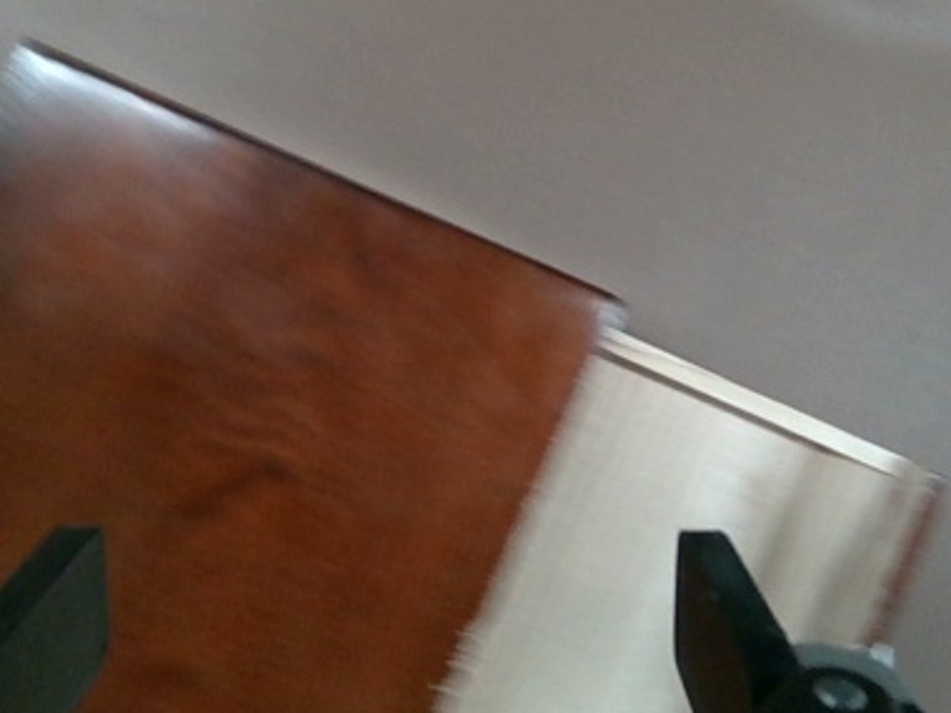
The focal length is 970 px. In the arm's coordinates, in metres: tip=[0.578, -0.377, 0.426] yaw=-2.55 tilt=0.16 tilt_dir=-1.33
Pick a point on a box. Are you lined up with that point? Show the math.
Box: pixel (218, 429)
Spot straight below the gripper: (397, 406)
Error right in the picture ≈ -0.070 m
Error up in the picture ≈ -0.007 m
Picture right, in the arm's axes = (cos(yaw), sin(yaw)) = (cos(-2.55), sin(-2.55)) = (-0.830, -0.558)
Picture up, in the arm's axes = (-sin(yaw), cos(yaw)) = (0.558, -0.830)
Move = error right · picture right + error up · picture up = -0.070 · (-0.830, -0.558) + (-0.007) · (0.558, -0.830) = (0.054, 0.045) m
Goal = tip + move = (0.578, -0.377) + (0.054, 0.045) = (0.632, -0.332) m
Length of the move = √(0.054² + 0.045²) = 0.070 m
Lined up (within 0.02 m)? 0.070 ≥ 0.02, so no
